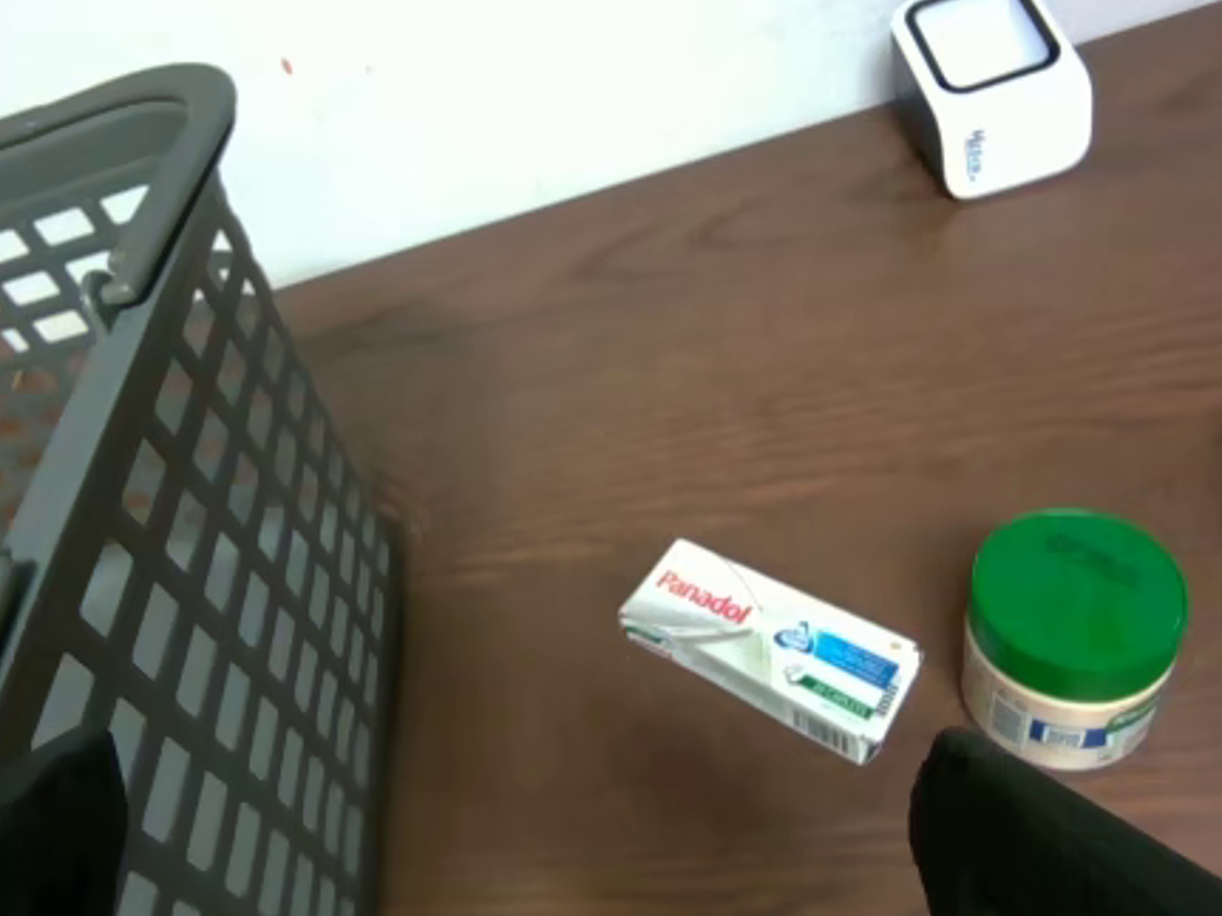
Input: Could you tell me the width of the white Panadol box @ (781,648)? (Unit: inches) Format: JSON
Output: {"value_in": 2.0}
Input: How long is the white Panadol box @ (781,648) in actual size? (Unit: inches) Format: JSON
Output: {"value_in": 4.8}
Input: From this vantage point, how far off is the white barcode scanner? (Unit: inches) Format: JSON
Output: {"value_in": 21.3}
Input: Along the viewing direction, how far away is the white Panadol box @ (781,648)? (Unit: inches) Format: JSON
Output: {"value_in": 15.3}
